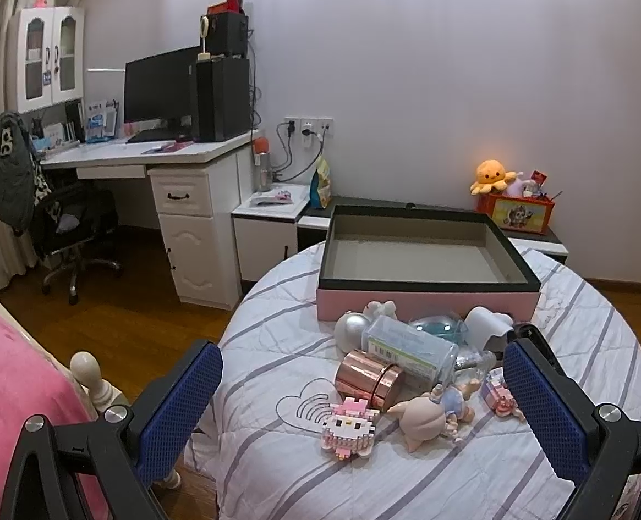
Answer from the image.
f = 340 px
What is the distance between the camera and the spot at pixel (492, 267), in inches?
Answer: Depth: 19.5 in.
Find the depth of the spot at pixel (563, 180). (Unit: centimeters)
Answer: It's about 134.4 cm away.
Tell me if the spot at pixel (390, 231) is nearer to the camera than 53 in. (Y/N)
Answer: Y
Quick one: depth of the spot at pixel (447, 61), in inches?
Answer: It's 49.2 in away.
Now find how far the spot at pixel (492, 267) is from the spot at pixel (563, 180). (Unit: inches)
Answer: Close to 52.1 in.
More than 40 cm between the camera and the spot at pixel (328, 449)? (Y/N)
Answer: N
